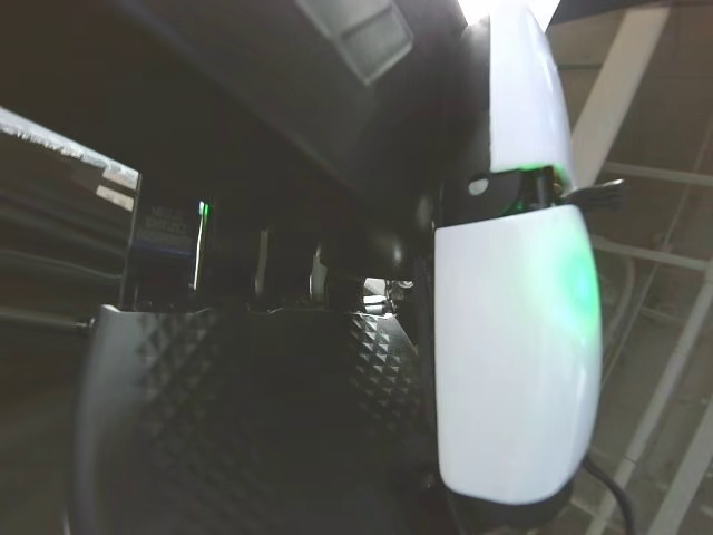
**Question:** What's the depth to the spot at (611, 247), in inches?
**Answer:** It's 71.5 inches away.

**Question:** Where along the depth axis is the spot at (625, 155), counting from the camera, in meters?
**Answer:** Roughly 1.652 meters.

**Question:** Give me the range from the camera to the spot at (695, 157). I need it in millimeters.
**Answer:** The spot at (695, 157) sits about 1620 millimeters away.

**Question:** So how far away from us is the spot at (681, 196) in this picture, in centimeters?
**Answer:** 162.8 centimeters from the camera.

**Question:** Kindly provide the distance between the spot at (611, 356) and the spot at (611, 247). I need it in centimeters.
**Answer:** The distance is about 58.2 centimeters.

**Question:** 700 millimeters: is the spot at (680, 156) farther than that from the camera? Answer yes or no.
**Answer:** yes

